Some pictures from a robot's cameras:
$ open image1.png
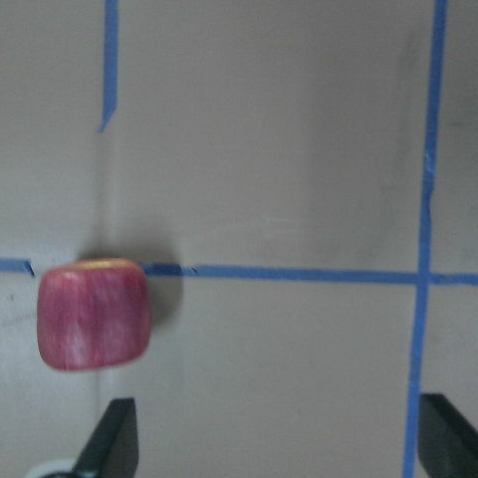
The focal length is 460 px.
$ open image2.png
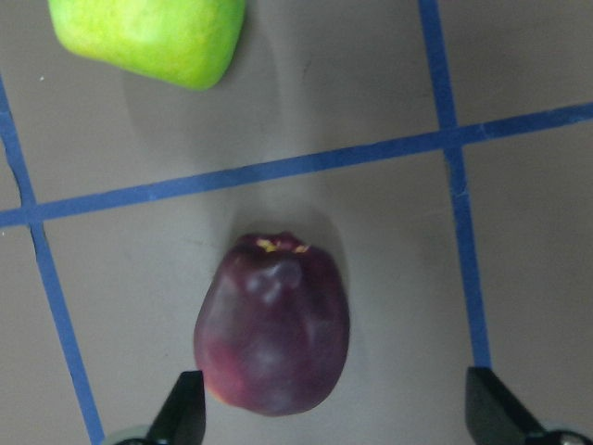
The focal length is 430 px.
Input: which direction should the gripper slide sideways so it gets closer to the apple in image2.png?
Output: Left
